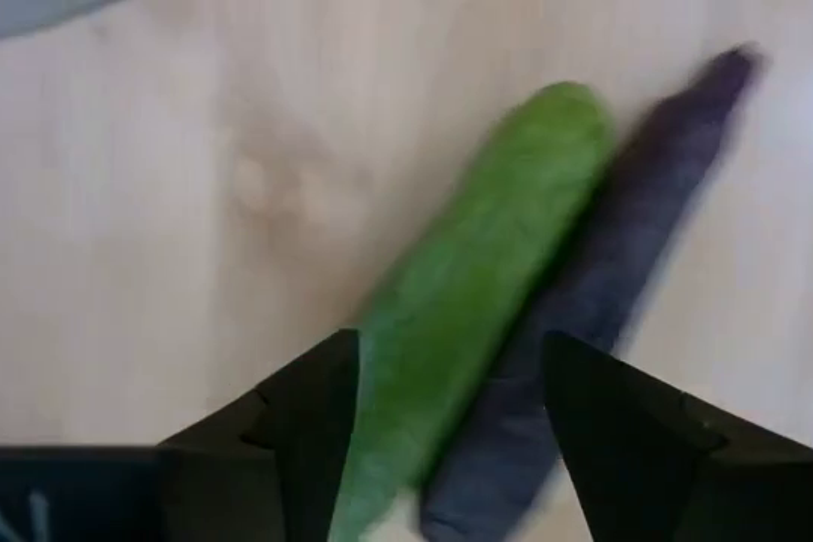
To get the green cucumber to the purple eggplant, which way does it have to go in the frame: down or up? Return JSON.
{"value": "down"}

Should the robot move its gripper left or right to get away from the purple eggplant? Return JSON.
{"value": "left"}

